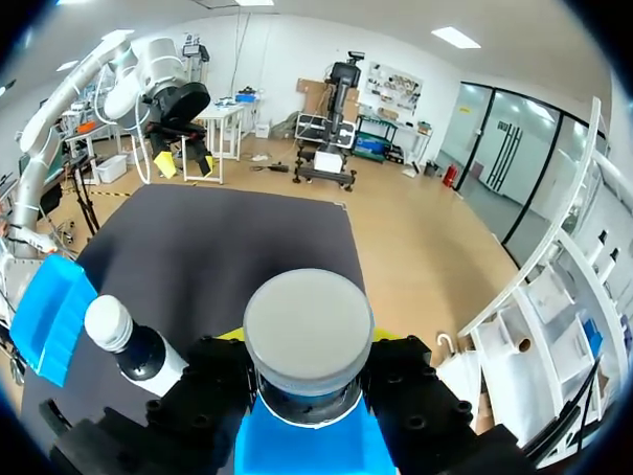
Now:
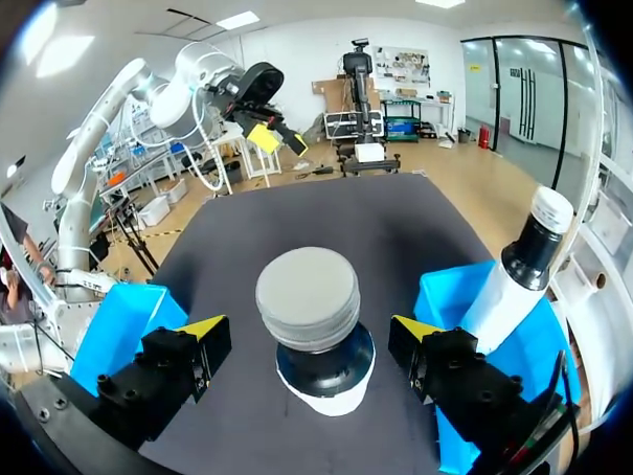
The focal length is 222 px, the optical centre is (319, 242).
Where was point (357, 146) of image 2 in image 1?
[317, 153]
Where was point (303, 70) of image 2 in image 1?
[296, 64]
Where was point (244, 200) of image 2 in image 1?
[170, 194]
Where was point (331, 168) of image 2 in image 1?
[286, 168]
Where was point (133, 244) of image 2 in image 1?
[82, 201]
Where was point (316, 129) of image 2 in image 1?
[287, 124]
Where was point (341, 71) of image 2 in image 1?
[328, 77]
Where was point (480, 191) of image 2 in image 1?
[427, 227]
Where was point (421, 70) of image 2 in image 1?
[410, 97]
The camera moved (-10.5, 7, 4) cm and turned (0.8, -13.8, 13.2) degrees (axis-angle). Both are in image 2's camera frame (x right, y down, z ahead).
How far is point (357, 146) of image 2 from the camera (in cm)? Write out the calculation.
Match in image 1: (317, 153)
Lens distortion: too large to triangulate
Estimated depth ≈ 220.6 cm
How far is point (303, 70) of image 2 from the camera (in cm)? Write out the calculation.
Match in image 1: (296, 64)
Lens distortion: too large to triangulate
Estimated depth ≈ 291.3 cm
